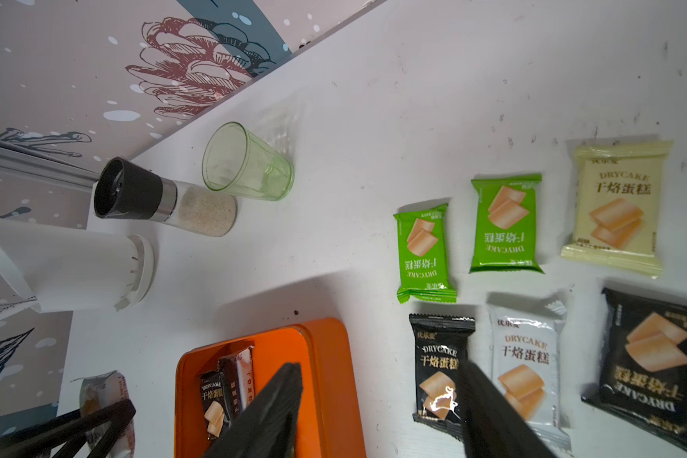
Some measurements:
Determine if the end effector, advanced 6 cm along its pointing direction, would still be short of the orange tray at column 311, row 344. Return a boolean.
true
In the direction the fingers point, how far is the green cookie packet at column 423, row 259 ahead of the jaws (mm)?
136 mm
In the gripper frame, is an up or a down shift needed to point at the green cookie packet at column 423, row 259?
down
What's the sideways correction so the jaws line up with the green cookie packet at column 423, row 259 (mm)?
42 mm to the right
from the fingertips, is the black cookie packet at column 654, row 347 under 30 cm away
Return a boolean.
true
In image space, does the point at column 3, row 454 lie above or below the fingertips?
below
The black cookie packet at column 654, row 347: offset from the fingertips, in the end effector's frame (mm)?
174 mm to the right, 49 mm down, 54 mm forward
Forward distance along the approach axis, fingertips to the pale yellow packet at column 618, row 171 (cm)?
12.2 cm
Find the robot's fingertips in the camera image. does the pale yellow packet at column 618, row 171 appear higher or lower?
higher
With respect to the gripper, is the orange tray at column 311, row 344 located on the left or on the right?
left
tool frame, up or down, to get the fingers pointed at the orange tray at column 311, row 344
down
